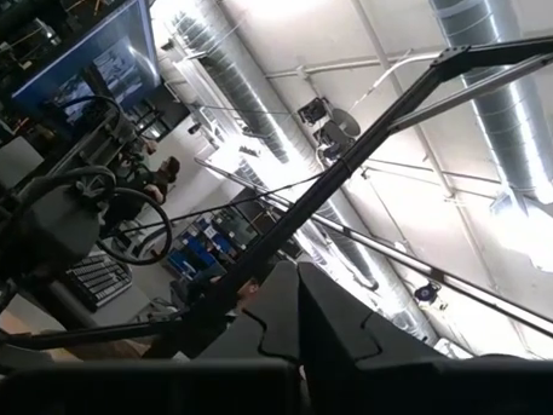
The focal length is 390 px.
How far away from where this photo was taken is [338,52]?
11.943 ft

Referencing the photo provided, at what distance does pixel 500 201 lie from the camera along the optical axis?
2.76 meters

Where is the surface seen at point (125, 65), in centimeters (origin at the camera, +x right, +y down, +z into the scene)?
(-46.6, -43.4, 118.8)

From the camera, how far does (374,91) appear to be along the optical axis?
364.4cm

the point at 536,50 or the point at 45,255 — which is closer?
the point at 45,255

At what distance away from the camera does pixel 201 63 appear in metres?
4.96

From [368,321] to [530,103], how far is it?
96.72 inches

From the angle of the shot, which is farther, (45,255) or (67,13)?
(67,13)

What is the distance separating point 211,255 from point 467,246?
3007mm

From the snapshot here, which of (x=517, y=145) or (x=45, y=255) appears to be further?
(x=517, y=145)

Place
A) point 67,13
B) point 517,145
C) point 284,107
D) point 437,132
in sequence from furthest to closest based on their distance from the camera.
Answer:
point 284,107 > point 437,132 > point 517,145 > point 67,13

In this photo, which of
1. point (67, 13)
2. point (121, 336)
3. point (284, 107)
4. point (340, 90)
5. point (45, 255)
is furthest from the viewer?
point (284, 107)

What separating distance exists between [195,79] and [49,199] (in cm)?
543.8

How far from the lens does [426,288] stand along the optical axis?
16.079 ft

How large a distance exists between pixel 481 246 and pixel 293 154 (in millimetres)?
2414

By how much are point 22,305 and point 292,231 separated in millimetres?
569

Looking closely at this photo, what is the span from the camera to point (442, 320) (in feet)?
16.80

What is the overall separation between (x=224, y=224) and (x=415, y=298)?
2.66 m

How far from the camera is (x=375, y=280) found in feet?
17.38

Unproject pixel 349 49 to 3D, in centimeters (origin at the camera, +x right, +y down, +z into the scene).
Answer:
(63.6, -139.9, 350.5)

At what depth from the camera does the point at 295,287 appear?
0.291 ft

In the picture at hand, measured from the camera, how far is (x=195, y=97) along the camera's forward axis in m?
5.42

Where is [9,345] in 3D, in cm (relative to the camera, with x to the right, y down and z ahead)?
(-19.0, 9.8, 26.6)
